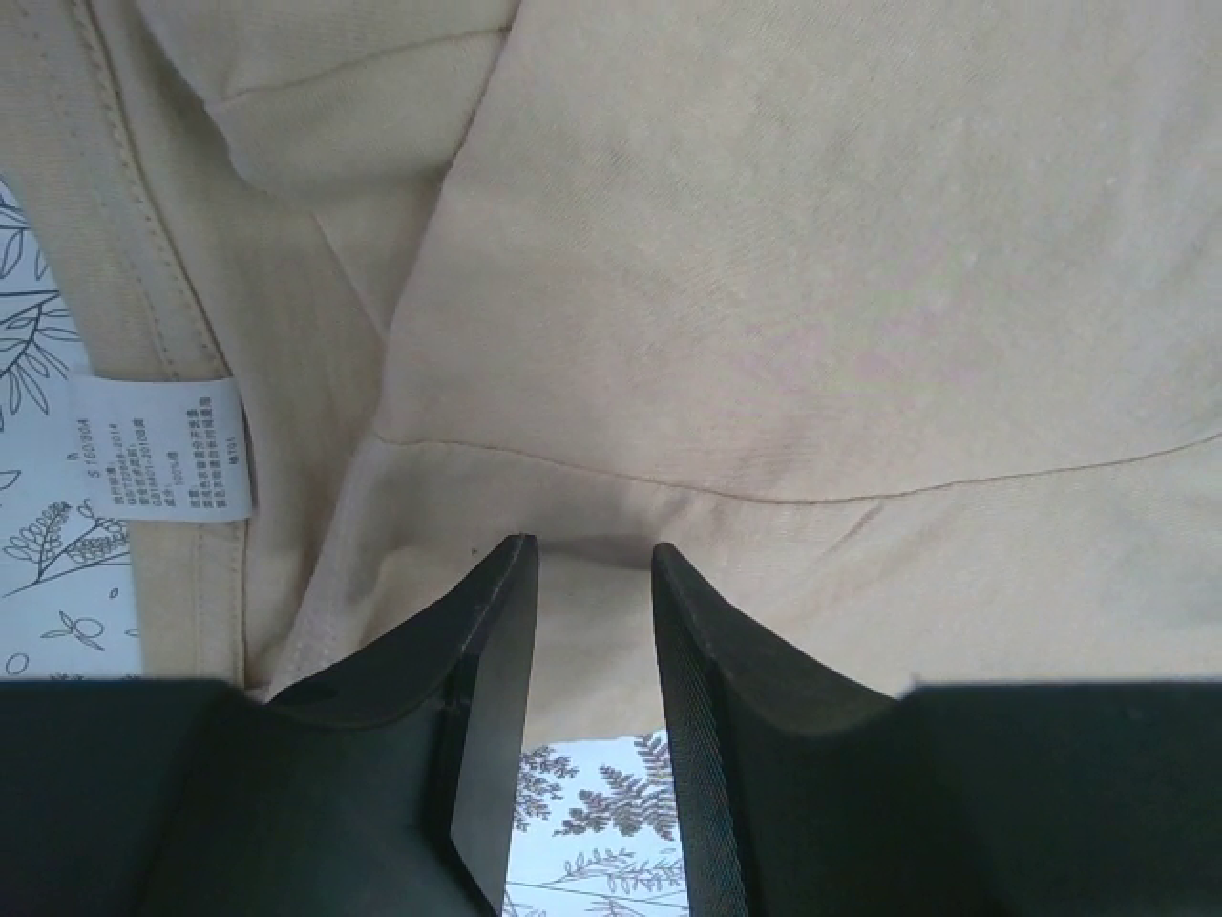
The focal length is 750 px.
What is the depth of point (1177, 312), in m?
0.147
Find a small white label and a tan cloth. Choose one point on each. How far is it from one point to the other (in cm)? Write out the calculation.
Small white label: pixel (163, 444), depth ≈ 14.6 cm
Tan cloth: pixel (825, 295), depth ≈ 13.7 cm
Gap in the image plane ≈ 13.0 cm
Depth gap = 14.6 - 13.7 = 0.9 cm
Total distance = sqrt(gap in the image plane^2 + depth gap^2) = sqrt(13.0^2 + 0.9^2) = 13.0 cm
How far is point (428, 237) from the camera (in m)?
0.123
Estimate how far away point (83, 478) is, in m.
0.150
